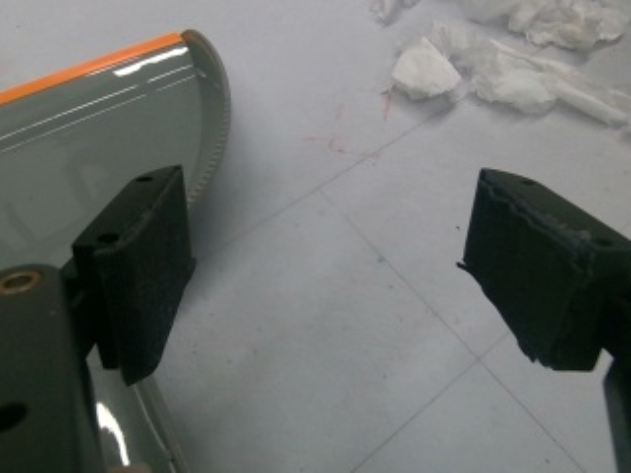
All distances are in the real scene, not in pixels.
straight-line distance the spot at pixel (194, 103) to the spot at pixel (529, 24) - 18.6 centimetres
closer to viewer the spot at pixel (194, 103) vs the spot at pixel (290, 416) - the spot at pixel (290, 416)
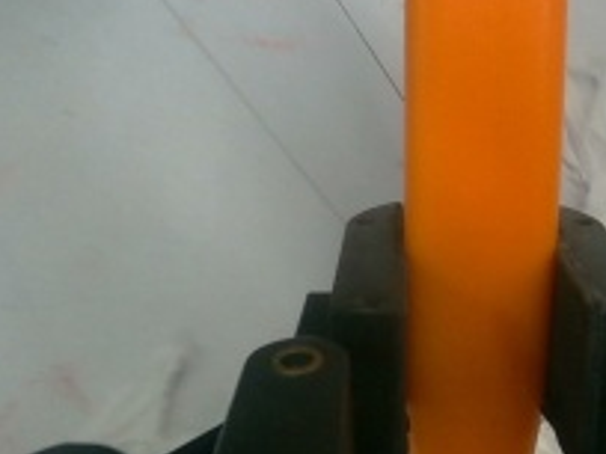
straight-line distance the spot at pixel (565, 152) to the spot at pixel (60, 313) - 16.2 centimetres
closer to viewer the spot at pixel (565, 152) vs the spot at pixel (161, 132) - the spot at pixel (565, 152)
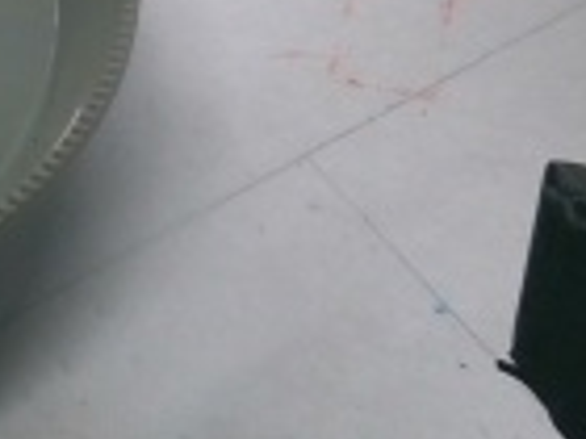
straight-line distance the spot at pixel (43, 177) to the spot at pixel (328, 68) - 8.6 centimetres
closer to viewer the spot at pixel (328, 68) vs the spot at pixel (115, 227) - the spot at pixel (115, 227)
